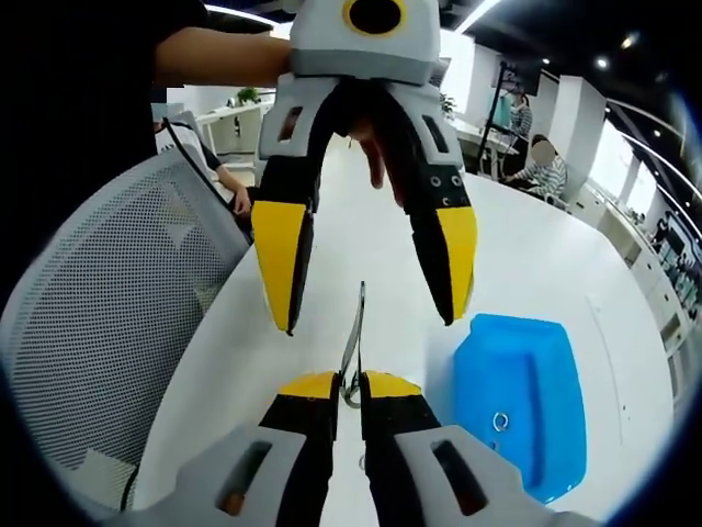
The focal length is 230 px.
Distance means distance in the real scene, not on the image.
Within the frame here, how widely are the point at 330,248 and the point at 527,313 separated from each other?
0.891 ft

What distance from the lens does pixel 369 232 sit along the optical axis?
32.2cm

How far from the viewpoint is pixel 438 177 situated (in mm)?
92

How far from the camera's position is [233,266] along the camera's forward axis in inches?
10.42

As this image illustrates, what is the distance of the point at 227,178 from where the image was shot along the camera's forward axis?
0.76m

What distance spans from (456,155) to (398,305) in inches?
6.57

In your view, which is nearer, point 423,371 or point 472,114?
point 423,371

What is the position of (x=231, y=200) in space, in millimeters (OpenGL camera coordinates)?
(-442, 250, -744)

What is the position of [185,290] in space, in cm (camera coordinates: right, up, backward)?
(-18.0, -2.4, -20.4)

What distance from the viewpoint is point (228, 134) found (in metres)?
2.71

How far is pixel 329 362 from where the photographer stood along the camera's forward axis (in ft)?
0.60

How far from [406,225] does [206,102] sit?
4.12 meters

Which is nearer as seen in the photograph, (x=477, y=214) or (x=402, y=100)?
(x=402, y=100)

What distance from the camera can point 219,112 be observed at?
7.062 feet

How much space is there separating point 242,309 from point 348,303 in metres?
0.11

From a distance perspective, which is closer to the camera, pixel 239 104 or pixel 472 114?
pixel 239 104

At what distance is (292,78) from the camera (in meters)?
0.09

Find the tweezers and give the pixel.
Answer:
[352, 335]
